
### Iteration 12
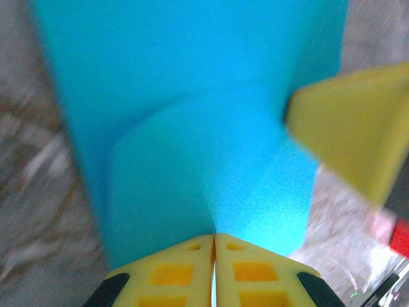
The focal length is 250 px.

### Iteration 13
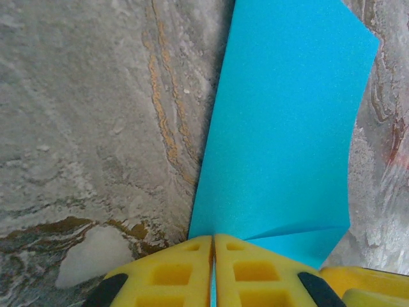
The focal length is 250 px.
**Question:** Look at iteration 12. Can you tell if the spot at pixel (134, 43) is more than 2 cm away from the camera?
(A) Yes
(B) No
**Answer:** (A) Yes


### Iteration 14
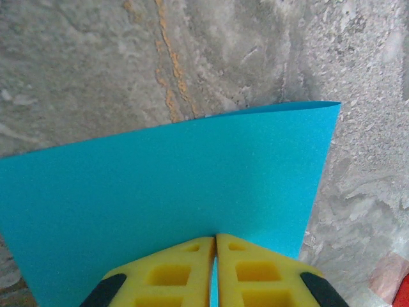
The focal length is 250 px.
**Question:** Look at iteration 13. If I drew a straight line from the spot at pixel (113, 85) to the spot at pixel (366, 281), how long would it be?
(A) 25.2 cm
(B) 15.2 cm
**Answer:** (B) 15.2 cm

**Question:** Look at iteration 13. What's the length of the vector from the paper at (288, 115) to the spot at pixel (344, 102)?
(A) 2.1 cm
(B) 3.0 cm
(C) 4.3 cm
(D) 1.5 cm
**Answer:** (C) 4.3 cm


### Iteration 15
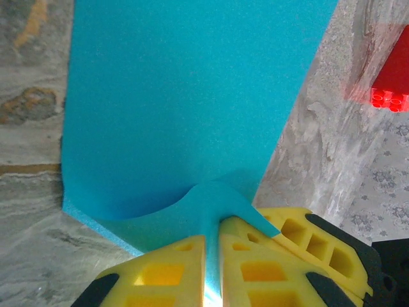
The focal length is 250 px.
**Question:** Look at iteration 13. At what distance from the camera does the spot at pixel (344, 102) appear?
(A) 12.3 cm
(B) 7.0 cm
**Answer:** (A) 12.3 cm

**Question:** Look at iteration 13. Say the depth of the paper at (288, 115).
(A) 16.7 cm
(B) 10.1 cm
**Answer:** (B) 10.1 cm


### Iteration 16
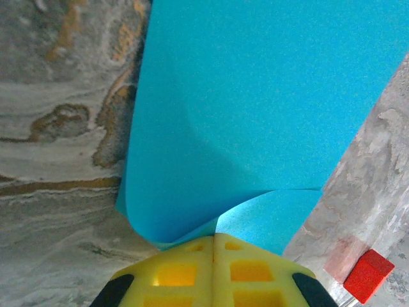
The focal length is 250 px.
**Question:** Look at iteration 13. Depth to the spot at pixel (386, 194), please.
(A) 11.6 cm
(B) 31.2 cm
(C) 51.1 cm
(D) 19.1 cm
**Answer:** (D) 19.1 cm


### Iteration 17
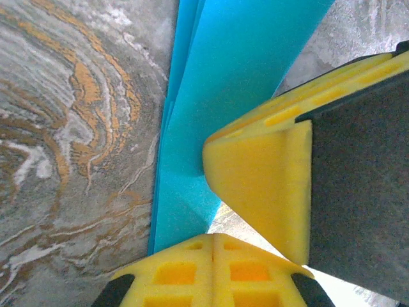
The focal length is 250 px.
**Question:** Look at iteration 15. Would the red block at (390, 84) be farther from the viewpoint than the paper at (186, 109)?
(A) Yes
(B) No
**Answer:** (A) Yes

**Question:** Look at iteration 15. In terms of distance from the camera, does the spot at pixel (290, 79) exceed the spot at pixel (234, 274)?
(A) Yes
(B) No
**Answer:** (A) Yes

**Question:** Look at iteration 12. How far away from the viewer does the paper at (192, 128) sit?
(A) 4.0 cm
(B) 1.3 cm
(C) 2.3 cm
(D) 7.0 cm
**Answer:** (D) 7.0 cm

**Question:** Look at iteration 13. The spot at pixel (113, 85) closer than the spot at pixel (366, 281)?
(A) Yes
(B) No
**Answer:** (A) Yes

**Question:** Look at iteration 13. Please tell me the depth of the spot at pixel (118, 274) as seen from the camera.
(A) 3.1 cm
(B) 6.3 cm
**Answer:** (B) 6.3 cm

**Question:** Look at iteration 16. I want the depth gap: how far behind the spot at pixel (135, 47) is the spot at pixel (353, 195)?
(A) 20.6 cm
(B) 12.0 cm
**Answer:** (B) 12.0 cm

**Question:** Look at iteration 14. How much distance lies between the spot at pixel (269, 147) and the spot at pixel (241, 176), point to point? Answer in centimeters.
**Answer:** 1.3 cm

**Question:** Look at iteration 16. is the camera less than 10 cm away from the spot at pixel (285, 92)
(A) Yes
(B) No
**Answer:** (A) Yes

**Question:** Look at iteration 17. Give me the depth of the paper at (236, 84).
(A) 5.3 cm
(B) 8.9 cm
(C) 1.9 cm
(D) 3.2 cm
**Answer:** (B) 8.9 cm

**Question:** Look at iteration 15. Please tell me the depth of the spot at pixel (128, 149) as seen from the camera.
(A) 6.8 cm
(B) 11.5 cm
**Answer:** (A) 6.8 cm

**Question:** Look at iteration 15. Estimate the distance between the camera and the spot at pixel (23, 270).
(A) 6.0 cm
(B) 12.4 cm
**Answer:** (A) 6.0 cm

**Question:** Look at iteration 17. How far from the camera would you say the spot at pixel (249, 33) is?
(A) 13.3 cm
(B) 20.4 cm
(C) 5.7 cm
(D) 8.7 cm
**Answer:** (D) 8.7 cm

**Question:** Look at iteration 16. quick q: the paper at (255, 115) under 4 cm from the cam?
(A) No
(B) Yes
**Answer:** (A) No

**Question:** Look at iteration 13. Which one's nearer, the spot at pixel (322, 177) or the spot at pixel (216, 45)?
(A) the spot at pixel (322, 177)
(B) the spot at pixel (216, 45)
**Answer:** (B) the spot at pixel (216, 45)

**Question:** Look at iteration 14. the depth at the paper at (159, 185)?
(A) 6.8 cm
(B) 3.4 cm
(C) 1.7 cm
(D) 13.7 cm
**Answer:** (A) 6.8 cm

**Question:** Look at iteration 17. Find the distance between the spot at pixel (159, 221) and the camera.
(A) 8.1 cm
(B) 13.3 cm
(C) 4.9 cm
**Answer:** (A) 8.1 cm

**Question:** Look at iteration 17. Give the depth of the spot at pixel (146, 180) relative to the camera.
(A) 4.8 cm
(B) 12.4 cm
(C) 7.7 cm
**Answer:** (C) 7.7 cm

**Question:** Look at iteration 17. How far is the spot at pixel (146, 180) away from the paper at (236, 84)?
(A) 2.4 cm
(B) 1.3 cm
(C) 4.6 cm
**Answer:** (C) 4.6 cm

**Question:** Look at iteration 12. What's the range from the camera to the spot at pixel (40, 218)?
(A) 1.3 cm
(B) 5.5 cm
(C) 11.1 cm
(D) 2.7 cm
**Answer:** (B) 5.5 cm

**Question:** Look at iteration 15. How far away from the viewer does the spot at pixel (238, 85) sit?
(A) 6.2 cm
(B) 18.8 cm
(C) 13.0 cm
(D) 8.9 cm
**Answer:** (D) 8.9 cm

